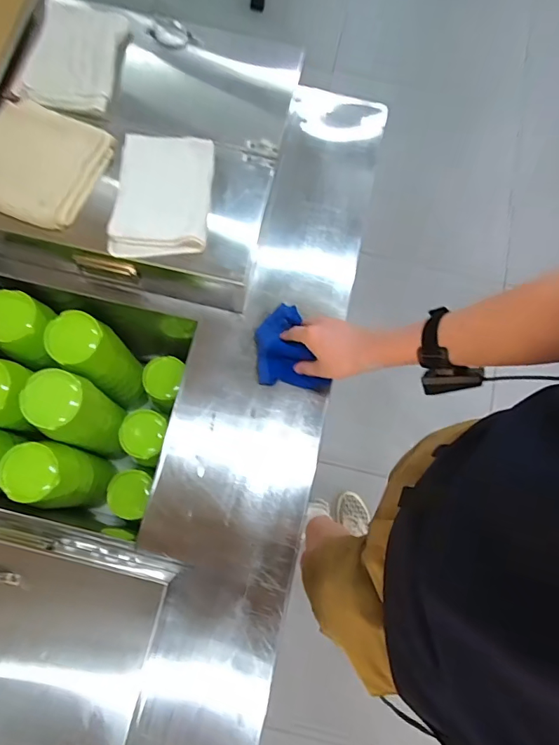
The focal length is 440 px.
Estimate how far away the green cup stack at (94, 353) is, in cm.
84.7
